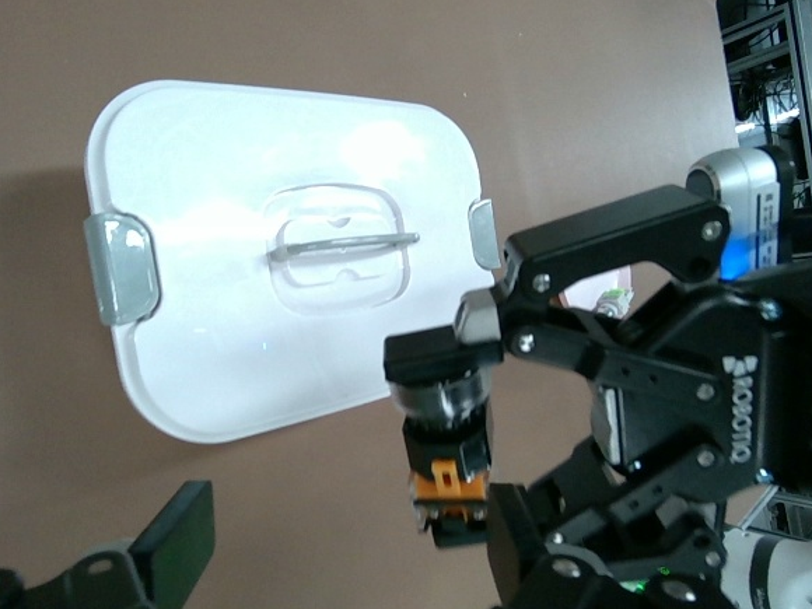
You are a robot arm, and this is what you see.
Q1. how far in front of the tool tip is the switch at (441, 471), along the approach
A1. 0.024 m.

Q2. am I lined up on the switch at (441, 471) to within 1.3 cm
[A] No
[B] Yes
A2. A

